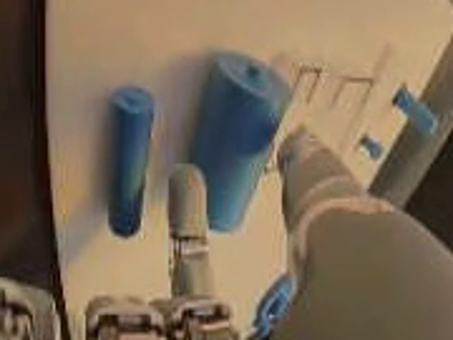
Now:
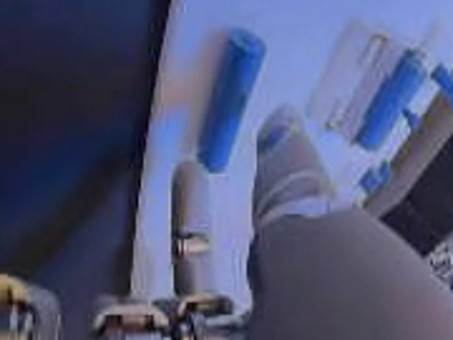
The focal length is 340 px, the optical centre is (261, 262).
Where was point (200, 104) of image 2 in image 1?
[107, 167]
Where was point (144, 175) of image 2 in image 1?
[62, 241]
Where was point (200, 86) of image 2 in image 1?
[103, 150]
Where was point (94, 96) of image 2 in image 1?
out of view
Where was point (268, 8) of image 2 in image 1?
[168, 59]
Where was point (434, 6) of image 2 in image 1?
[384, 28]
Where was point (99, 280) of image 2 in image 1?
out of view
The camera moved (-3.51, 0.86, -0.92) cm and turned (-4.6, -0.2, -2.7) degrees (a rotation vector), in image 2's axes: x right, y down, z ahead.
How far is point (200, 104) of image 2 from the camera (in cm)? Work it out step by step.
Same point in image 1: (107, 167)
Lens distortion: too large to triangulate
Depth by eye ≈ 13.6 cm
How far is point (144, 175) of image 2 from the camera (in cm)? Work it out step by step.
Same point in image 1: (62, 241)
Lens distortion: too large to triangulate
Depth by eye ≈ 14.5 cm
